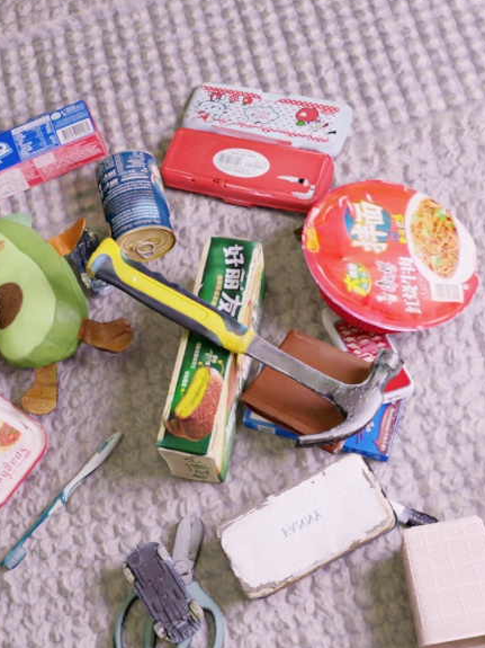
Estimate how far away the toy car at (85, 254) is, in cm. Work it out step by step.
Edges: (77, 240), (107, 290)
Real size ≈ 6.8 cm
Size in pixels = √((107 − 77)² + (290 − 240)²) = 58 px
Focal length ≈ 1030 px
Distance from the camera = focal length × real size / size in pixels = 1030 × 6.8 / 58 = 120.8 cm
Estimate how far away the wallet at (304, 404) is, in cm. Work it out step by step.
Edges: (258, 370), (344, 418)
Real size ≈ 10.1 cm
Size in pixels = √((344 − 258)² + (418 − 370)²) = 98 px
Distance from the camera = focal length × real size / size in pixels = 1030 × 10.1 / 98 = 106.2 cm
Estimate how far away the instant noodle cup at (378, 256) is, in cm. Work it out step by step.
Edges: (301, 250), (476, 250)
Real size ≈ 18.7 cm
Size in pixels = 476 − 301 = 175 px
Distance from the camera = focal length × real size / size in pixels = 1030 × 18.7 / 175 = 110.1 cm
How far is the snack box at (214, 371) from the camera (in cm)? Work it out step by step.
Edges: (238, 238), (188, 480)
Real size ≈ 25.9 cm
Size in pixels = √((238 − 188)² + (480 − 238)²) = 247 px
Distance from the camera = focal length × real size / size in pixels = 1030 × 25.9 / 247 = 108.0 cm
